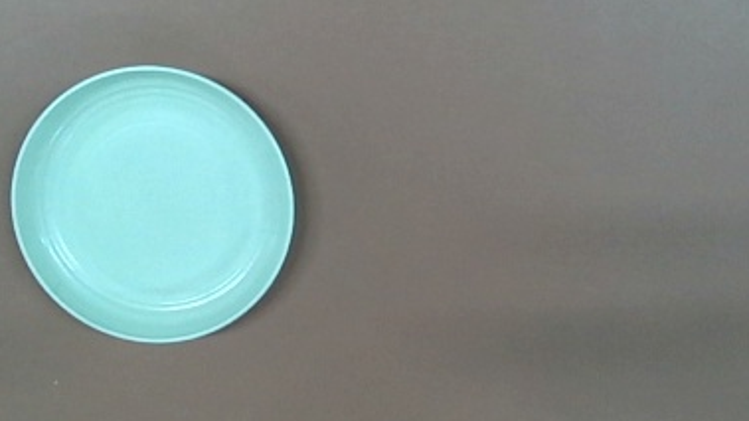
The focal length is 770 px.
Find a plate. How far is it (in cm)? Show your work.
Pixel: (151, 196)
Edges: (12, 203), (293, 203)
Size in pixels = 293 - 12 = 281 px
Physical size ≈ 19.8 cm
Depth = focal length × physical size / size in pixels = 770 × 19.8 / 281 = 54.3 cm
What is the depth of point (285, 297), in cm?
57.5
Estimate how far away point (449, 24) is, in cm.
53.4
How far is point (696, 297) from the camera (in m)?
0.572
